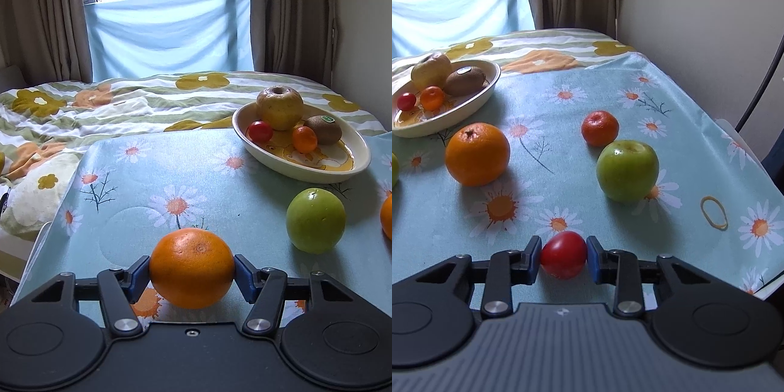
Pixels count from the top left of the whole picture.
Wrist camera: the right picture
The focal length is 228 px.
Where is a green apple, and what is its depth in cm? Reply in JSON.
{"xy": [627, 171], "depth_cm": 16.3}
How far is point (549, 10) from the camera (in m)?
1.146
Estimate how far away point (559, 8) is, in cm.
111.4
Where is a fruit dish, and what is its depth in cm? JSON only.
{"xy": [486, 91], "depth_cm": 25.0}
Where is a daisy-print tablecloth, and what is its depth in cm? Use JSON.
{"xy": [590, 91], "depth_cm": 30.7}
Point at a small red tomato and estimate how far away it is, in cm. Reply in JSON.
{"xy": [563, 255], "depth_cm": 12.3}
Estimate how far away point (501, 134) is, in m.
0.193
